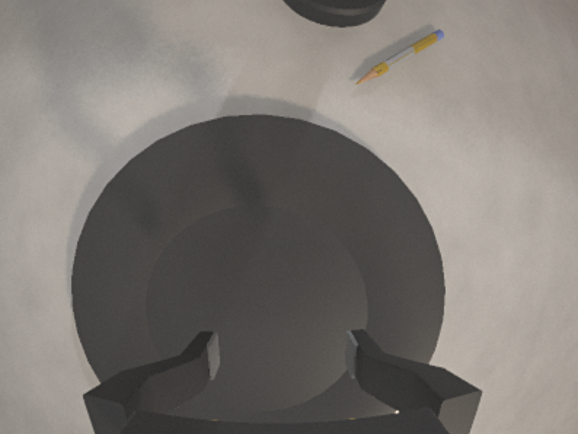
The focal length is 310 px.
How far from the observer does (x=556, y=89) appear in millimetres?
214

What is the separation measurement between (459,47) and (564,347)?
33.6 cm

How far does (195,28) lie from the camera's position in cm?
18.8

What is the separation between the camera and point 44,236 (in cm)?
18.3

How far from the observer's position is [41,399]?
0.18 metres

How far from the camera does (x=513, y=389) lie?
21.9cm

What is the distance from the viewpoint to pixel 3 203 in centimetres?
17.9

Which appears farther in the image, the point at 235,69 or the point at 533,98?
the point at 533,98

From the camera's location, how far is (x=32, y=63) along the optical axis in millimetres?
176

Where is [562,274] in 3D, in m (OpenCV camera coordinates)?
(0.278, 0.062, 0.219)

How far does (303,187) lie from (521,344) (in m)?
0.26

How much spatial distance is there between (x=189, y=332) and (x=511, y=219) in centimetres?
26.6

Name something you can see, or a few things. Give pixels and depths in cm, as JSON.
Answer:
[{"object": "pencil", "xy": [402, 56], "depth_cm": 19.2}, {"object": "plate", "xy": [258, 267], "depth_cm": 19.2}]

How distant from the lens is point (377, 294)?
7.74 inches

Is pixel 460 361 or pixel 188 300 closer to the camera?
pixel 188 300

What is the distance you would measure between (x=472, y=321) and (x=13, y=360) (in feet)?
1.35

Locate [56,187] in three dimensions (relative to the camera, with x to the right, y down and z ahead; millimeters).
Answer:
(-176, -20, 183)
